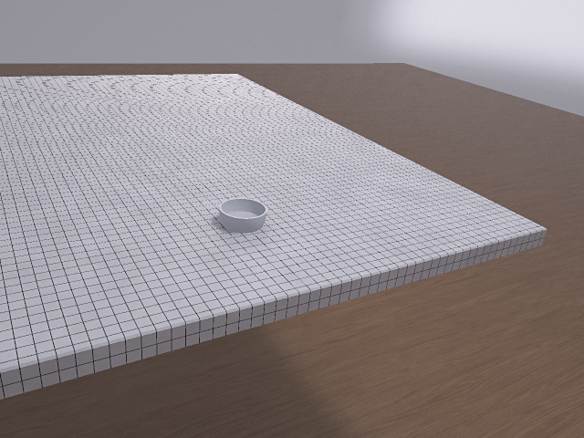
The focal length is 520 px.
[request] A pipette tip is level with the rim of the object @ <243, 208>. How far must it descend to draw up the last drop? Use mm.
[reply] 17
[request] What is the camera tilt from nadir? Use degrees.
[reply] 64
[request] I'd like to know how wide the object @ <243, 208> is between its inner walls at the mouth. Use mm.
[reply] 56
